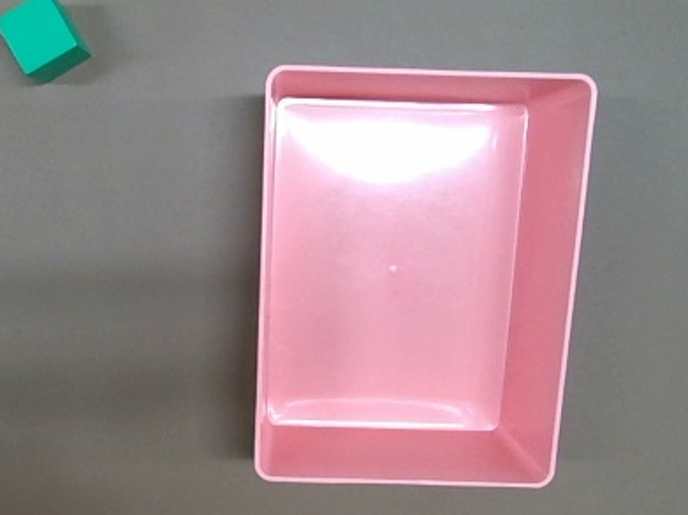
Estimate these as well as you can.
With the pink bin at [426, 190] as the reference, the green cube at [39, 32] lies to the left in the picture.
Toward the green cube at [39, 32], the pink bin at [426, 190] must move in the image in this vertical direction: up.
